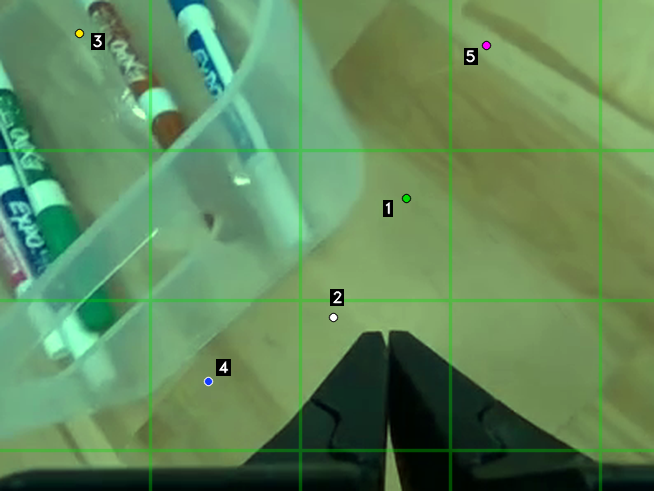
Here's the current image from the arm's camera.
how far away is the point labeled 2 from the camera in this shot approximately 15.4 cm
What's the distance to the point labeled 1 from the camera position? approximately 15.3 cm
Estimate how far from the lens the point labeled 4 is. approximately 16.4 cm
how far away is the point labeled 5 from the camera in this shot approximately 15.4 cm
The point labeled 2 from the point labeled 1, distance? approximately 4.0 cm
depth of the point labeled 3 approximately 21.6 cm
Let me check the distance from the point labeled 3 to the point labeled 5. approximately 15.9 cm
